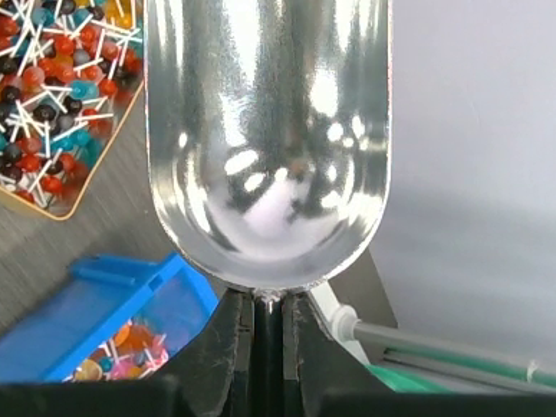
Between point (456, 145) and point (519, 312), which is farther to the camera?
point (519, 312)

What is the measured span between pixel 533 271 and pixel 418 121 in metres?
0.222

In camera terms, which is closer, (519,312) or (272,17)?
(272,17)

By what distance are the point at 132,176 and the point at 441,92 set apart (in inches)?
12.38

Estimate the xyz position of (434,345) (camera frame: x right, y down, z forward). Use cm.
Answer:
(17.3, 15.2, 61.5)

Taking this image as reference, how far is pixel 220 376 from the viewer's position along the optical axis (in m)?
0.083

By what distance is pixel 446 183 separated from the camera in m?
0.638

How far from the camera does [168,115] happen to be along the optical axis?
4.68 inches

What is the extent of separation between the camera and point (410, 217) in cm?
70.3

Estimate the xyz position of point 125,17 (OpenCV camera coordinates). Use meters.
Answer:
(-0.124, -0.155, 0.465)

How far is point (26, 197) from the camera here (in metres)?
0.412

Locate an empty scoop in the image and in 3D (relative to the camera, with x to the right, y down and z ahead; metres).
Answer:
[266,86], at (-0.002, -0.025, 0.117)

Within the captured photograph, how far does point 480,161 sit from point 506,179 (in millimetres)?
32

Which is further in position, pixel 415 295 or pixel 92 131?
pixel 415 295

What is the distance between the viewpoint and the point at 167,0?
0.379ft

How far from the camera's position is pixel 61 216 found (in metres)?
0.400

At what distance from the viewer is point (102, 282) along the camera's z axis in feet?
1.364

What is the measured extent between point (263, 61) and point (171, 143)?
0.026 meters
